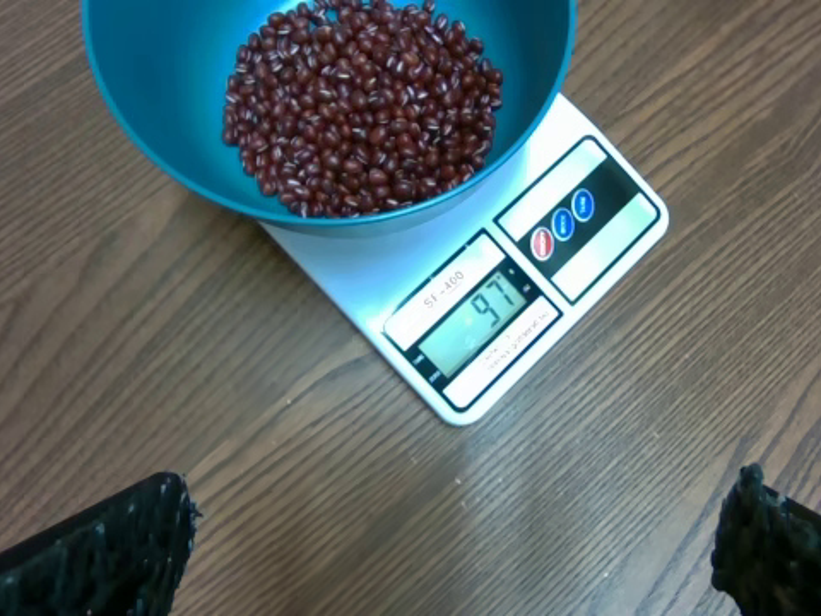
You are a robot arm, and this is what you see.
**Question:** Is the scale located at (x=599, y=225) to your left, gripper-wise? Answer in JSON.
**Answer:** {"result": false}

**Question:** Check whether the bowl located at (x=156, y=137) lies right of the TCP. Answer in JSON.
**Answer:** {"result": false}

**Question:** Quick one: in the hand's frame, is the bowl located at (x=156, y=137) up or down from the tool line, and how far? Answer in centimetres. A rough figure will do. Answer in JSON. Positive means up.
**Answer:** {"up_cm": 4}

